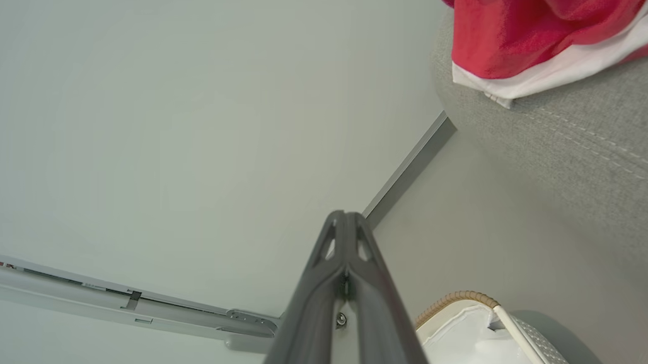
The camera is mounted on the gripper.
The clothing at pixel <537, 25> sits 0.178 m from the camera.
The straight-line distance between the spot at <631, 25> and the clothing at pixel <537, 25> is 0.046 m.
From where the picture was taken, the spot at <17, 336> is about 0.564 m away.
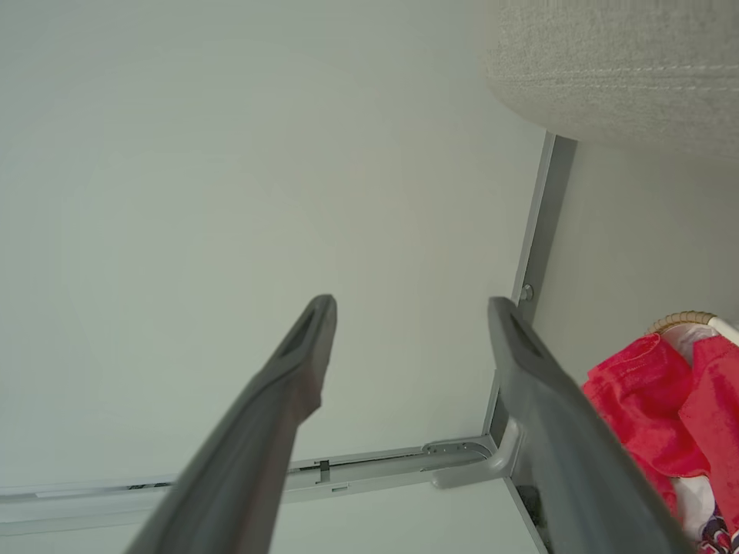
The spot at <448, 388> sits 0.879 m from the camera.
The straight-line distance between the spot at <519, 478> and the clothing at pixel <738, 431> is 0.672 m.
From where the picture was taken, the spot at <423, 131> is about 0.627 m away.
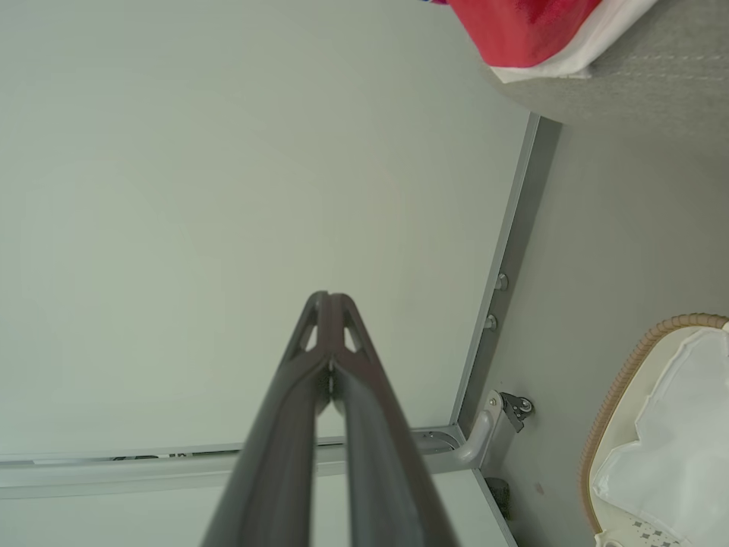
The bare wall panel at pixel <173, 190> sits 0.583 m from the camera.
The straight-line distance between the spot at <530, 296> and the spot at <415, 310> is 0.228 m.
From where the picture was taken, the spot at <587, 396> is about 0.659 m away.
